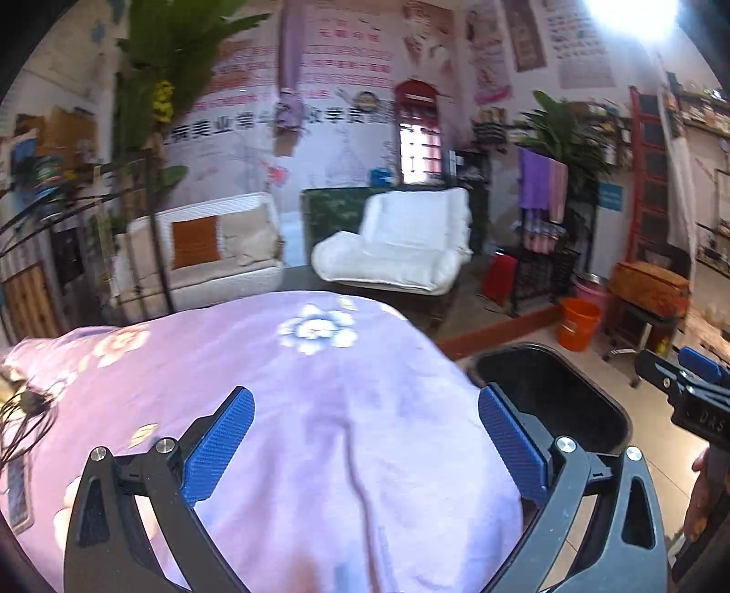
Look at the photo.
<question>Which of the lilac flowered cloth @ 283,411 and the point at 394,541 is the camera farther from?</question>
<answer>The lilac flowered cloth @ 283,411, by depth.</answer>
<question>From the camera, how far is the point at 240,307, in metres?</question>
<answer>0.54m.</answer>
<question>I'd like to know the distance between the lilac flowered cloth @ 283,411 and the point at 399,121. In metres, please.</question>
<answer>About 2.96m apart.</answer>
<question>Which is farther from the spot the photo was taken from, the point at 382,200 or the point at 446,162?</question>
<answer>It would be the point at 446,162.</answer>
